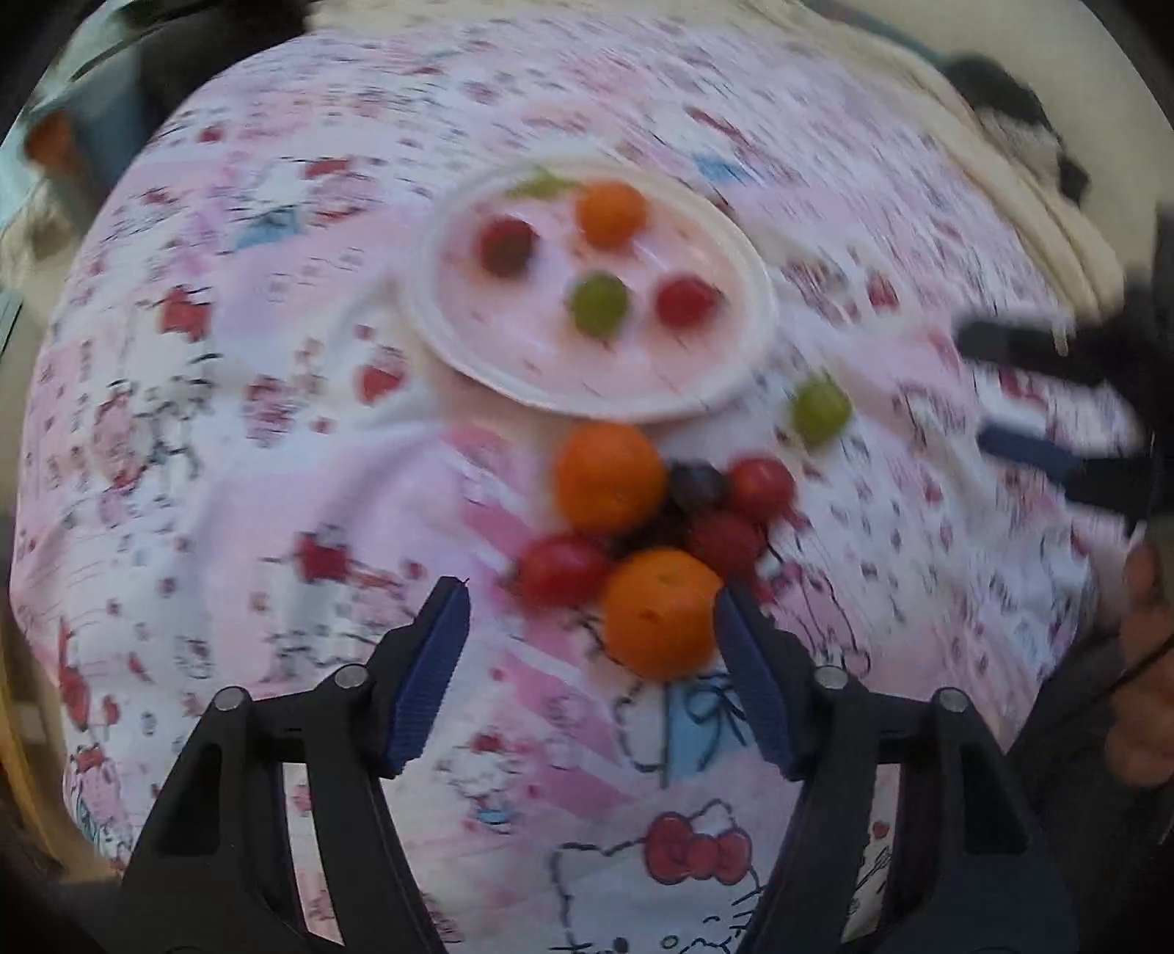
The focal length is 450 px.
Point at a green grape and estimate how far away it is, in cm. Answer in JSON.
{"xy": [596, 299], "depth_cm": 20.3}
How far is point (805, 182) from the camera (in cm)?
28.5
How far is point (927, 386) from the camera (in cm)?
22.9
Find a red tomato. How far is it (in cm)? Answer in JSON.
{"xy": [560, 571], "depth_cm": 15.6}
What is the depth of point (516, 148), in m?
0.254
